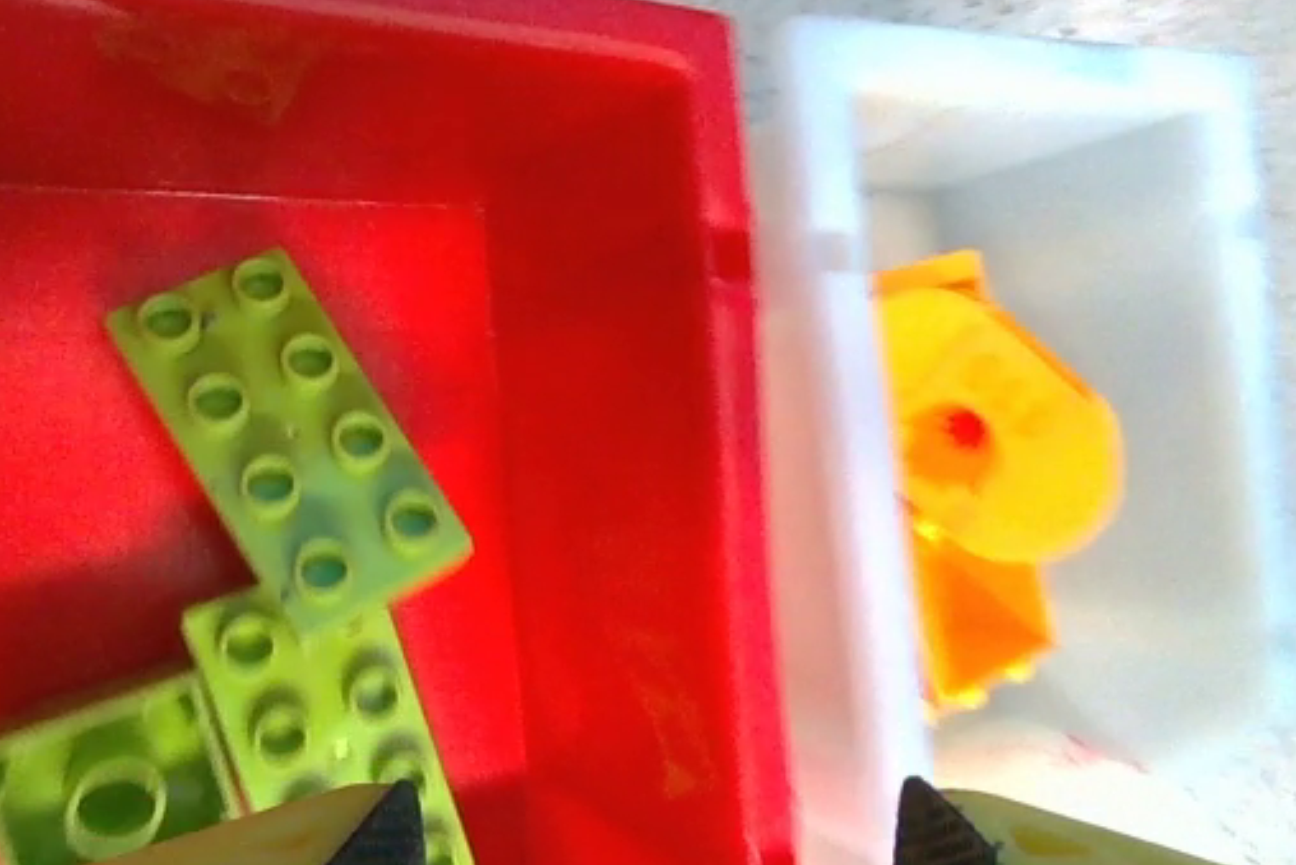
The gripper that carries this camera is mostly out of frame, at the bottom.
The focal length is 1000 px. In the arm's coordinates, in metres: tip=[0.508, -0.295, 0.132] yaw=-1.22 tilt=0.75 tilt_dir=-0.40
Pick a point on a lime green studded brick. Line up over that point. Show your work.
Lime green studded brick: pixel (338, 519)
Spot straight below the gripper: (386, 696)
Error right in the picture ≈ -0.010 m
Error up in the picture ≈ 0.030 m
Picture right, in the arm's axes = (cos(yaw), sin(yaw)) = (cos(-1.22), sin(-1.22)) = (0.344, -0.939)
Picture up, in the arm's axes = (-sin(yaw), cos(yaw)) = (0.939, 0.344)
Move = error right · picture right + error up · picture up = -0.010 · (0.344, -0.939) + 0.030 · (0.939, 0.344) = (0.025, 0.020) m
Goal = tip + move = (0.508, -0.295) + (0.025, 0.020) = (0.533, -0.275) m
Distance to move = √(0.025² + 0.020²) = 0.032 m
Lined up before moving (within 0.02 m)? 0.032 ≥ 0.02, so no
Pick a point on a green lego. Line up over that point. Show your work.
Green lego: pixel (317, 715)
Spot straight below the gripper: (386, 696)
Error right in the picture ≈ -0.011 m
Error up in the picture ≈ -0.003 m
Picture right, in the arm's axes = (cos(yaw), sin(yaw)) = (cos(-1.22), sin(-1.22)) = (0.344, -0.939)
Picture up, in the arm's axes = (-sin(yaw), cos(yaw)) = (0.939, 0.344)
Move = error right · picture right + error up · picture up = -0.011 · (0.344, -0.939) + (-0.003) · (0.939, 0.344) = (-0.007, 0.009) m
Goal = tip + move = (0.508, -0.295) + (-0.007, 0.009) = (0.501, -0.286) m
Distance to move = √((-0.007)² + 0.009²) = 0.011 m
Lined up before moving (within 0.02 m)? 0.011 < 0.02, so yes
